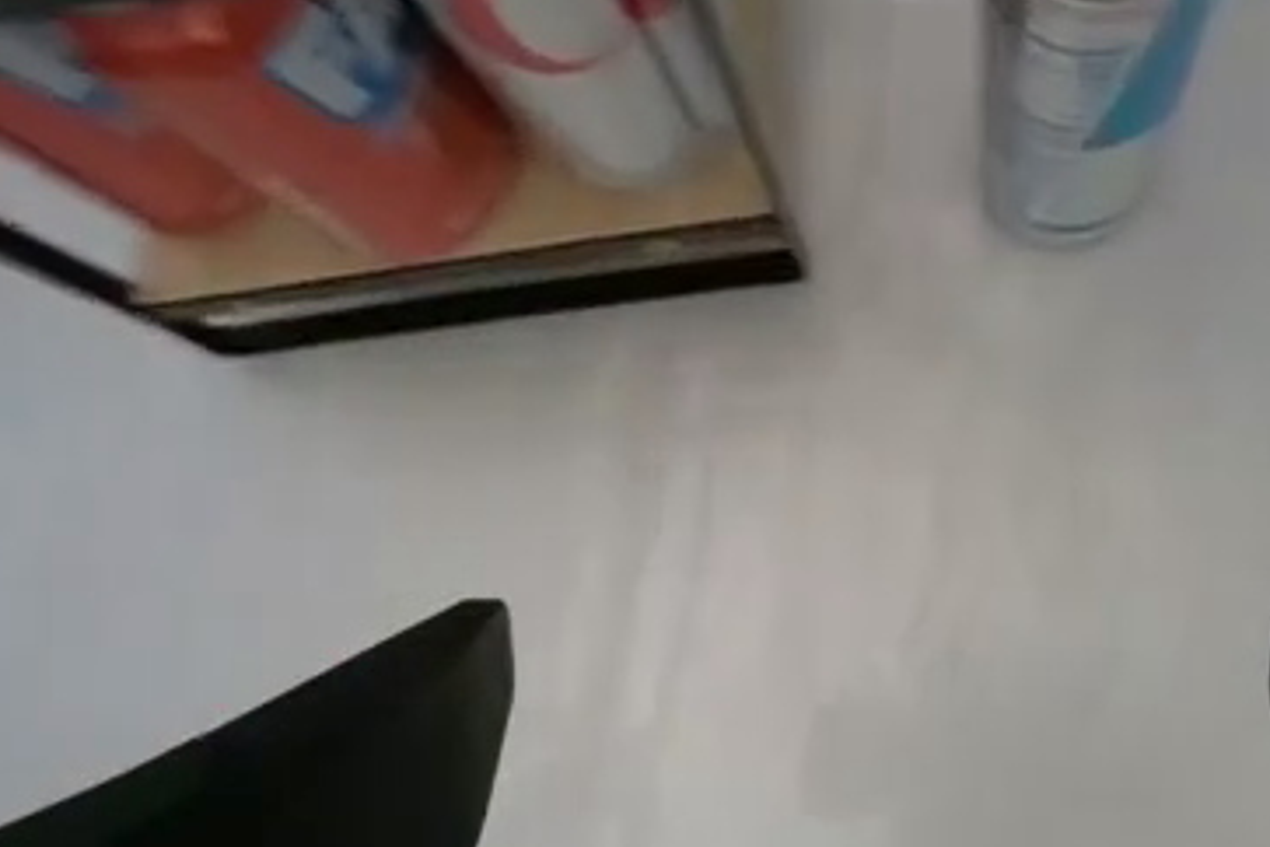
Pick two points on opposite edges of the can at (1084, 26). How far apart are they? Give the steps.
Physical size ≈ 4.5 cm
Opposite edges: (988, 26), (1205, 26)
Size in the image = 1205 - 988 = 217 px
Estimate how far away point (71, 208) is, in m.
0.40
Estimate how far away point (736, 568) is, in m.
0.34
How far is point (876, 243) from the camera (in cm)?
34.9
